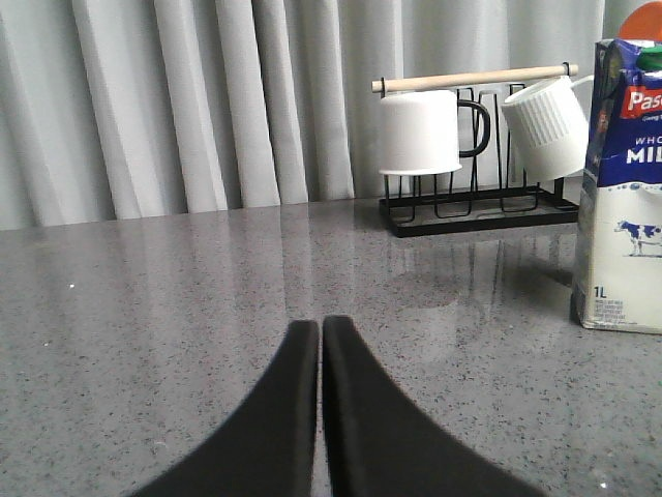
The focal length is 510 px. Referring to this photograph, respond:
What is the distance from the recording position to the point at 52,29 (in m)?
0.714

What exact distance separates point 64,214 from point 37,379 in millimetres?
446

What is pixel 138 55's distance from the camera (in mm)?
731

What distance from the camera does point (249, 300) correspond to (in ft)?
1.541

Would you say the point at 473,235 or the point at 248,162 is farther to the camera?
the point at 248,162

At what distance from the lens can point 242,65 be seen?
2.351ft

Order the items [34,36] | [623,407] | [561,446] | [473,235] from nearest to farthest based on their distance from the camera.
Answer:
[561,446] → [623,407] → [473,235] → [34,36]

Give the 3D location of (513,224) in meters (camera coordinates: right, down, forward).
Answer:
(0.219, -0.002, 0.612)

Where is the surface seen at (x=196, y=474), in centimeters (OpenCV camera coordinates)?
(-1.6, 3.0, 6.2)

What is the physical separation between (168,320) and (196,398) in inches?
4.86

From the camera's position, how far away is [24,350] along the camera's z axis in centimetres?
41.3

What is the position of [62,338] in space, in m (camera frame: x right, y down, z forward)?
(-0.225, 0.094, 0.429)

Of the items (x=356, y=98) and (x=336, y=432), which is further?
(x=356, y=98)

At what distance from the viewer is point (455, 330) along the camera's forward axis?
15.48 inches

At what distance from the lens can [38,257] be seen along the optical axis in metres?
0.632

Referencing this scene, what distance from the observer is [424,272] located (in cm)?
50.1

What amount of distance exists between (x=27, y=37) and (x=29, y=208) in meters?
0.245

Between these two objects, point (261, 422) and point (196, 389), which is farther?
point (196, 389)

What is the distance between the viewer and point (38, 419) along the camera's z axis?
0.326m

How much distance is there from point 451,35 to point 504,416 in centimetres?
58.7

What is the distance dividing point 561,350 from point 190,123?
1.881ft

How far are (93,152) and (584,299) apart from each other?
692 millimetres

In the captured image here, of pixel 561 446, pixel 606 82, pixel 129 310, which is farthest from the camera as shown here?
pixel 129 310
